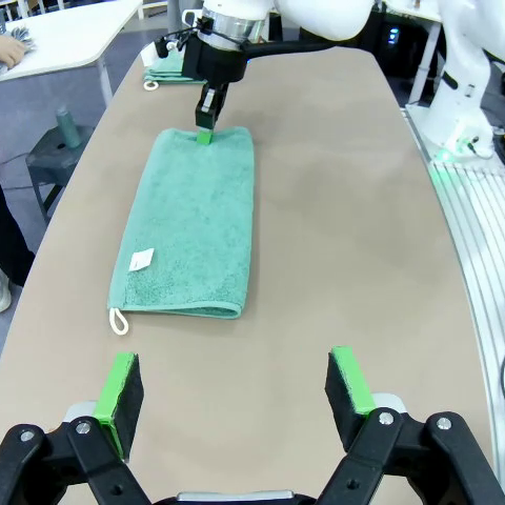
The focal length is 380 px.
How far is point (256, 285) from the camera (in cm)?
46.5
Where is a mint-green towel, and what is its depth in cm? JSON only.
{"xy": [190, 215], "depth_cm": 52.5}
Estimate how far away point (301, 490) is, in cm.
32.7
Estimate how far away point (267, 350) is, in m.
0.417
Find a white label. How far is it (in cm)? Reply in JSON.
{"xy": [142, 258], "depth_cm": 48.3}
